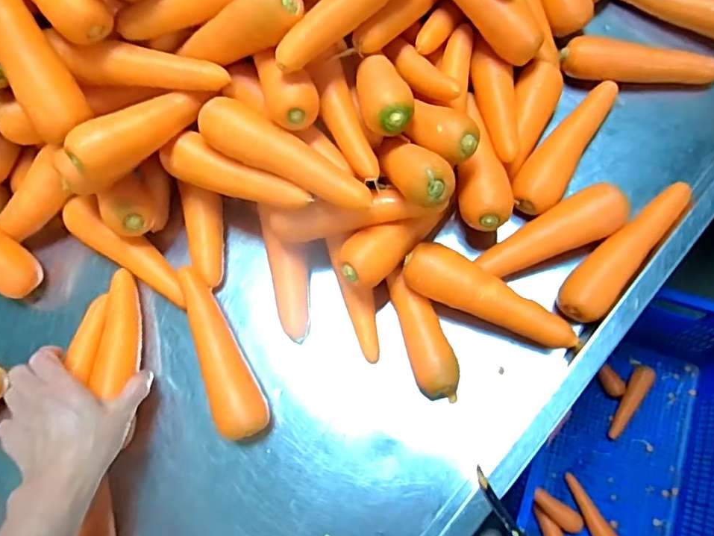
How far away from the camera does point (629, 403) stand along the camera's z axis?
1.142 metres

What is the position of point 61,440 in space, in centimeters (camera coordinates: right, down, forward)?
(-23.8, 14.0, 42.9)

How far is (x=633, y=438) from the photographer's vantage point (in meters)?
1.153

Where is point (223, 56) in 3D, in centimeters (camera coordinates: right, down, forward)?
(-11.9, -19.0, 48.2)

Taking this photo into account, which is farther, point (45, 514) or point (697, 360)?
point (697, 360)

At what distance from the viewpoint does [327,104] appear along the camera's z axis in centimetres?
46.8

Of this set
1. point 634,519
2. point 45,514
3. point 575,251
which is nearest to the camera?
point 45,514

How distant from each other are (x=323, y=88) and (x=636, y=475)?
1.134m

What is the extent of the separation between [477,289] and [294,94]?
22.9 centimetres

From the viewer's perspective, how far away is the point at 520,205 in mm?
515

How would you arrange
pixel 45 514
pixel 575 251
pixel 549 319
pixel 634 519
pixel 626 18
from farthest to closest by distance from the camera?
pixel 634 519 > pixel 626 18 > pixel 575 251 > pixel 549 319 > pixel 45 514

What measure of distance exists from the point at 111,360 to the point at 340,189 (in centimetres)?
28.2

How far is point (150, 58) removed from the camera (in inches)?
19.25

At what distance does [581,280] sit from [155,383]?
43.0 centimetres

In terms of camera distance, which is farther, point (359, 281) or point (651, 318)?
point (651, 318)

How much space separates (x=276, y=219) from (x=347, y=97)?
0.128 meters

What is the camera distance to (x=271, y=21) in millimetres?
431

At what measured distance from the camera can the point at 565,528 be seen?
1.081m

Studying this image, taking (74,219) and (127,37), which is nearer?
(127,37)

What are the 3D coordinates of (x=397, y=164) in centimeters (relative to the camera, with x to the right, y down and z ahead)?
(3.5, -8.7, 44.1)

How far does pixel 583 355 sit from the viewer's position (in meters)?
0.462

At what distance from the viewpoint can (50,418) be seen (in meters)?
0.439

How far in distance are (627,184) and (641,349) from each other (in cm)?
81.4
